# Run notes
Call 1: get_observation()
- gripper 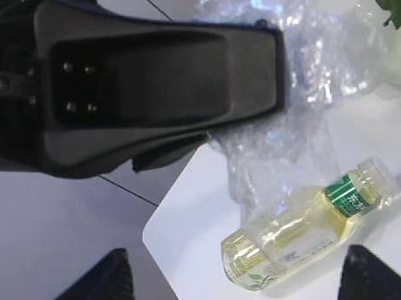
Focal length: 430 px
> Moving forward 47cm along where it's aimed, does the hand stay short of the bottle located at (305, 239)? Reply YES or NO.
NO
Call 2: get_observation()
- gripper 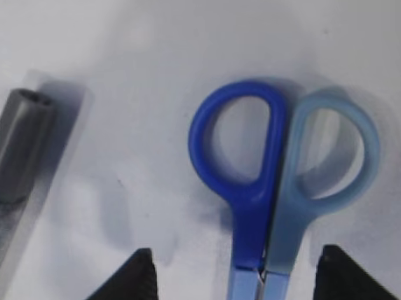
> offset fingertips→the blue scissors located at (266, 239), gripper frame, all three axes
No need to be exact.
1cm to the right, 0cm up, 1cm forward
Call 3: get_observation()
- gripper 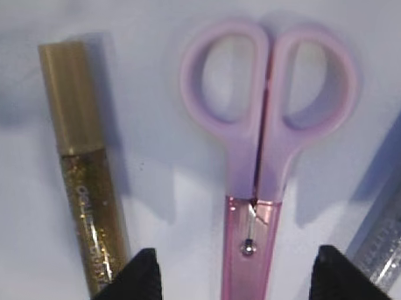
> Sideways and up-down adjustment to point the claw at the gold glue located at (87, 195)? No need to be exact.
5cm to the left, 1cm up
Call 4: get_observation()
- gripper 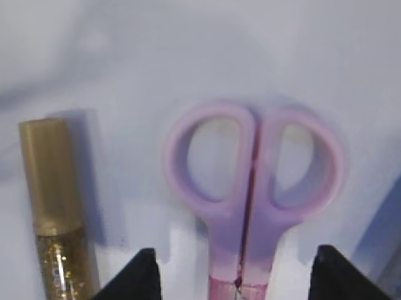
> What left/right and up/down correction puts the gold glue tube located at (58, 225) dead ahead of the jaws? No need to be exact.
5cm to the left, 1cm up
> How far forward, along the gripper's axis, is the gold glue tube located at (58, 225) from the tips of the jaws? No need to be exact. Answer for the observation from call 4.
About 1cm
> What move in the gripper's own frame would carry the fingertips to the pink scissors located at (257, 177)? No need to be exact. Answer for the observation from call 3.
1cm to the right, 1cm up, 3cm forward
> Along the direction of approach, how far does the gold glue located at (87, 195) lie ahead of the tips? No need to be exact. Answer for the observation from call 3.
About 2cm
